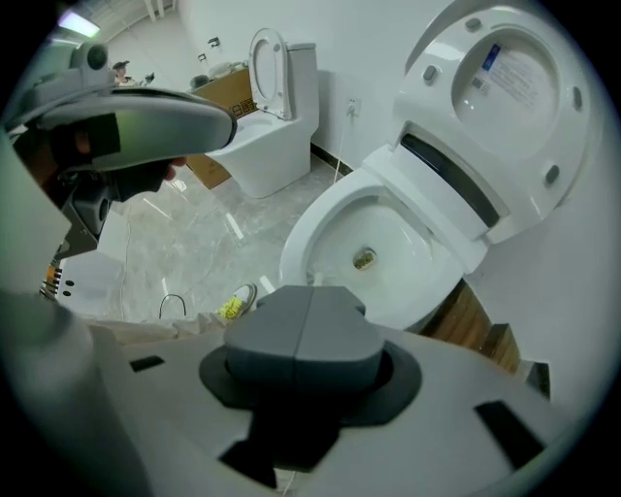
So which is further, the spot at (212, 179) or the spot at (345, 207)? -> The spot at (212, 179).
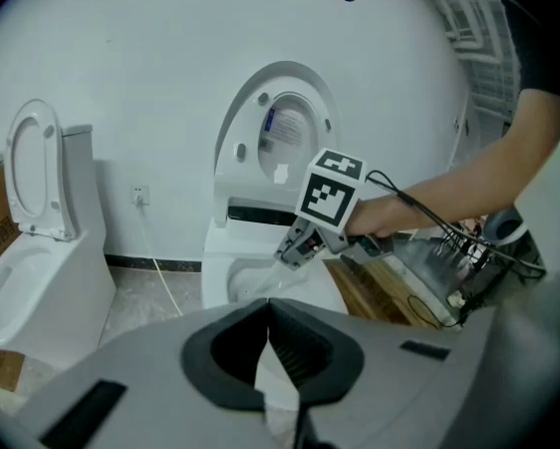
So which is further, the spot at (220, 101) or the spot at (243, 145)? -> The spot at (220, 101).
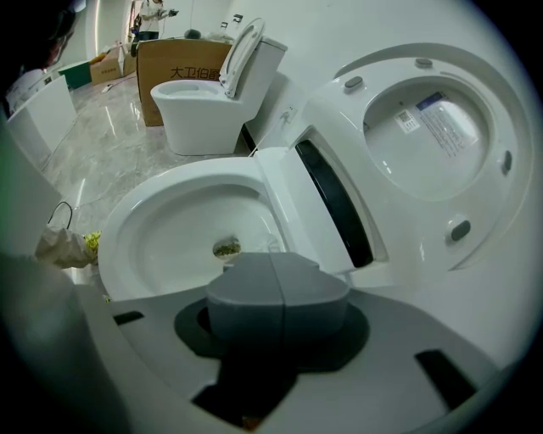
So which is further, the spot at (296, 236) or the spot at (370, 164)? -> The spot at (296, 236).
